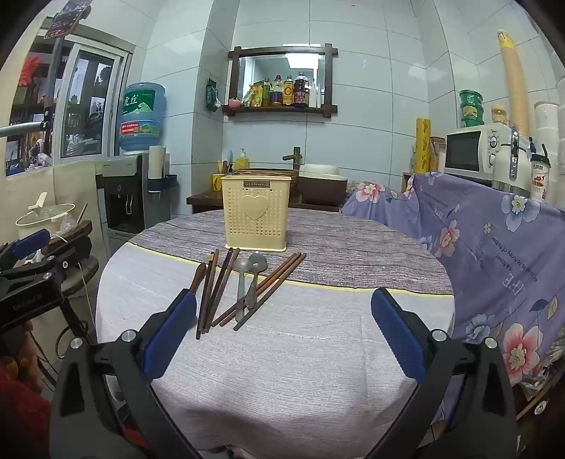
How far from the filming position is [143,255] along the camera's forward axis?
39.7 cm

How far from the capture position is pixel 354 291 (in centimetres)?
31.7

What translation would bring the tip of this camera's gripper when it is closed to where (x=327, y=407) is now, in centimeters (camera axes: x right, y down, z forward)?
(3.7, 11.7, 0.6)

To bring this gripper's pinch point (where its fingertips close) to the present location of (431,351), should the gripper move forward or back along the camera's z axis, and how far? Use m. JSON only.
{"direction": "back", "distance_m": 0.074}

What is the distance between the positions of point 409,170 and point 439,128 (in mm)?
388

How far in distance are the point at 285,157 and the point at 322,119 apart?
1.249ft

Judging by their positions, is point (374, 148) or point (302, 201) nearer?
point (302, 201)

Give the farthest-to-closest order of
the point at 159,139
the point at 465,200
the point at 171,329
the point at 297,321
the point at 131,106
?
1. the point at 159,139
2. the point at 131,106
3. the point at 465,200
4. the point at 297,321
5. the point at 171,329

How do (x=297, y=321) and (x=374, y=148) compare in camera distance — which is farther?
(x=374, y=148)

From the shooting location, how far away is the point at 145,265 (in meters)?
0.361

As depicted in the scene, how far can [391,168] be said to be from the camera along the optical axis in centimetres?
131.1

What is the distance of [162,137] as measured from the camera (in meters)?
1.067

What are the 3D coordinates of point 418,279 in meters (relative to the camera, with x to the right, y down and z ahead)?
(0.256, 0.096, 0.342)

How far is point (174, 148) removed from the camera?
3.534 ft

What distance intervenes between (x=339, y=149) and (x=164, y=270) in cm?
129.4

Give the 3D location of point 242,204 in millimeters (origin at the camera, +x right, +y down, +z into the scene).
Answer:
(-81, -48, 430)

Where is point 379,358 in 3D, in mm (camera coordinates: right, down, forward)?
(103, 140, 185)

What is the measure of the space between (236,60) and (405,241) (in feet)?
5.173

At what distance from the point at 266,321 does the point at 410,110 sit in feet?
5.236

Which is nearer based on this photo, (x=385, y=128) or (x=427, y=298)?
(x=427, y=298)

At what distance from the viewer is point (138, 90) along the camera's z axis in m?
0.769

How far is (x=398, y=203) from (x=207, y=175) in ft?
3.633

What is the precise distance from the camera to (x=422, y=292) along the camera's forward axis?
30.5 cm

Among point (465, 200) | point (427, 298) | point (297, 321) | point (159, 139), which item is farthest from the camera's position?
point (159, 139)

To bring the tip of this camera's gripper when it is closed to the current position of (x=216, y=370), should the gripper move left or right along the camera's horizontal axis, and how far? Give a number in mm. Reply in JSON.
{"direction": "left", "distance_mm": 66}

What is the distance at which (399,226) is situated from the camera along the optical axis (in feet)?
2.971

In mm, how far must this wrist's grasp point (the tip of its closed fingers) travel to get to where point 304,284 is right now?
222
